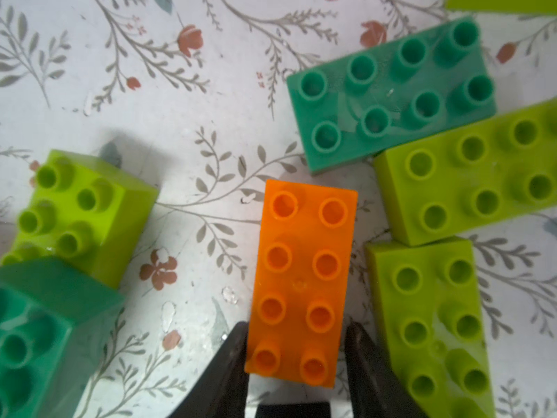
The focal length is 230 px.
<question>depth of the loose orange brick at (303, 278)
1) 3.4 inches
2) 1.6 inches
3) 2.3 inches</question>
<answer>1)</answer>
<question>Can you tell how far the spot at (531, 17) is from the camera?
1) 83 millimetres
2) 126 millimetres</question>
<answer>1)</answer>
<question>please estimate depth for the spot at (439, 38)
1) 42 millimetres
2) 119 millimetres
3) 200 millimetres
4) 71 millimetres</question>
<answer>4)</answer>
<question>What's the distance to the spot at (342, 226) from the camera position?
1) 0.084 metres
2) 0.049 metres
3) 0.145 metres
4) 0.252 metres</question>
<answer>1)</answer>
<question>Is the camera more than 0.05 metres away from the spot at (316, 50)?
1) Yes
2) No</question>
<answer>1)</answer>
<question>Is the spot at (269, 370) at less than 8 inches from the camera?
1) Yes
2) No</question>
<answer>1)</answer>
